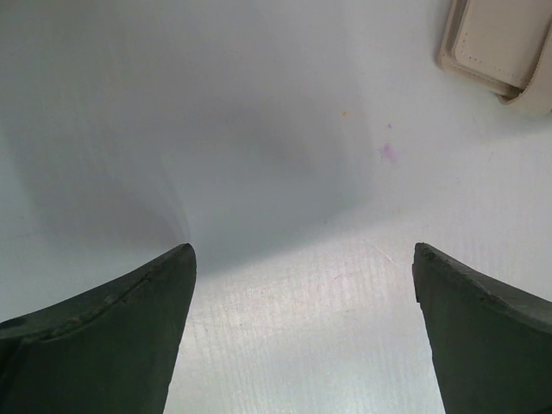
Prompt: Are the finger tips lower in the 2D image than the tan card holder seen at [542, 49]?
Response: Yes.

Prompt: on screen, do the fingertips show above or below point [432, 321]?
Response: Above.

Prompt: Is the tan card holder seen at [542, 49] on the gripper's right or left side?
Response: Right.

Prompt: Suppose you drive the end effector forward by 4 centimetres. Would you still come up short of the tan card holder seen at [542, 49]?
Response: Yes.

